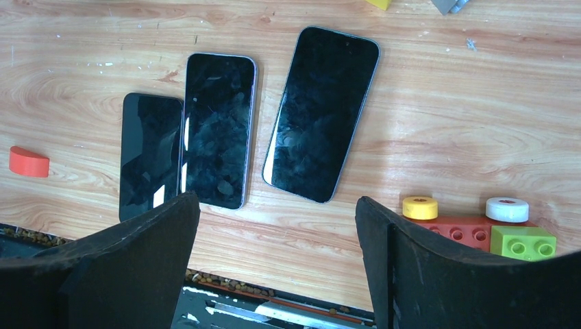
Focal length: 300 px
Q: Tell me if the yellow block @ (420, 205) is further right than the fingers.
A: yes
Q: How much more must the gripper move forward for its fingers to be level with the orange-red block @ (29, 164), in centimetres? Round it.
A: 13 centimetres
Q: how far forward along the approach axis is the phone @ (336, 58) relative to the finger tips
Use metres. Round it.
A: 0.14 metres
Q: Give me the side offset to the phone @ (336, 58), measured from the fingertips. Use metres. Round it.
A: right: 0.05 metres
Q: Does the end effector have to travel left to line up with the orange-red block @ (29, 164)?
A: yes
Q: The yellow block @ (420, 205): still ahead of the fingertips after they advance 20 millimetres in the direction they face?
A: yes
